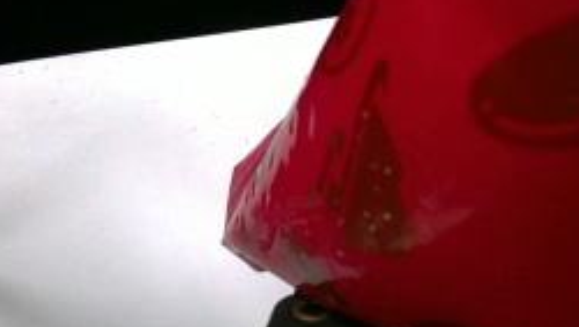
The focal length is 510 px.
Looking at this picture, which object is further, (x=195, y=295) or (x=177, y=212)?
(x=177, y=212)

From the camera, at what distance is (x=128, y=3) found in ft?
2.581

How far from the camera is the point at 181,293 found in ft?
0.648

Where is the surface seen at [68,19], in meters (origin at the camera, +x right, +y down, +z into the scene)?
(-0.330, -0.214, 0.783)

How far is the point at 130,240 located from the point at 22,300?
0.154 feet

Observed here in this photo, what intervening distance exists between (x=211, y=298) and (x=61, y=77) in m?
0.218

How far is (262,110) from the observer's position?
1.047 ft

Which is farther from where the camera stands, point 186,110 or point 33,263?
point 186,110

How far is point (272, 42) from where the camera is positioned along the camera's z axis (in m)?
0.410

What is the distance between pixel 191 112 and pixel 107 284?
0.449 feet

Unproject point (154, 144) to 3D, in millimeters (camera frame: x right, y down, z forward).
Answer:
(-74, -10, 282)

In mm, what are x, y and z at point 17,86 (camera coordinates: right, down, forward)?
(-172, -48, 331)

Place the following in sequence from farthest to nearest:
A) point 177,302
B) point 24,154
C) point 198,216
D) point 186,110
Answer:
point 186,110
point 24,154
point 198,216
point 177,302

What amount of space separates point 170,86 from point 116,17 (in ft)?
1.706

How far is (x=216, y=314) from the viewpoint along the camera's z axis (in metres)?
0.189

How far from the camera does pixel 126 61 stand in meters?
0.366

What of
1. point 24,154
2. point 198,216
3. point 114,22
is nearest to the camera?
point 198,216

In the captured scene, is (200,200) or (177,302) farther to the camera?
(200,200)

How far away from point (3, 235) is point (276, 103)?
0.171 m

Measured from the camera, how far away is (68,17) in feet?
2.559

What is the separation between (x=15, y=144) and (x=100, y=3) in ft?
1.857

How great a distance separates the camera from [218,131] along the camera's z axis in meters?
0.297

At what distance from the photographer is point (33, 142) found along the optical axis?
280 millimetres
